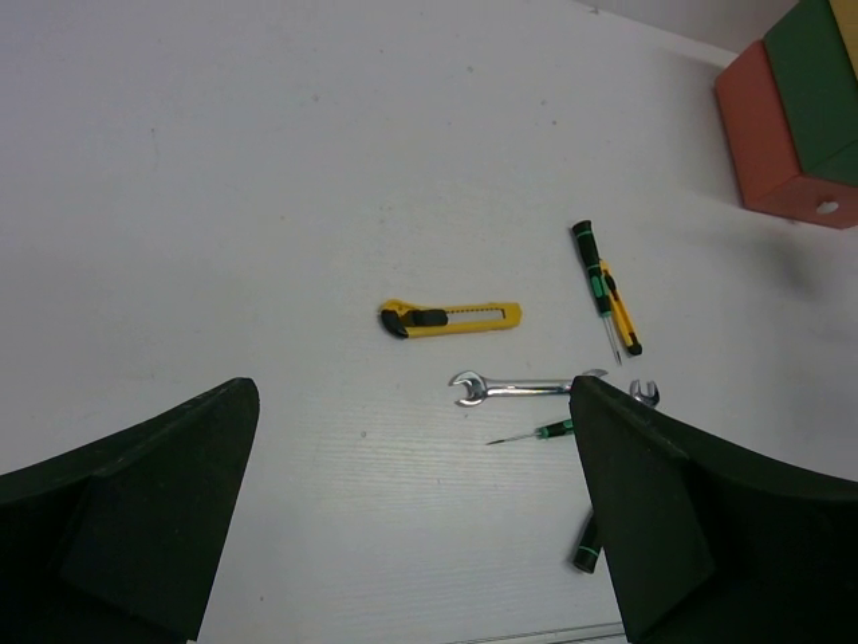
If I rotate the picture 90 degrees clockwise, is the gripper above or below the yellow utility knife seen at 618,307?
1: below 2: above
2
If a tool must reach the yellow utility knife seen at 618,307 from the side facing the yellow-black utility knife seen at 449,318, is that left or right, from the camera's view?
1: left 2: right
1
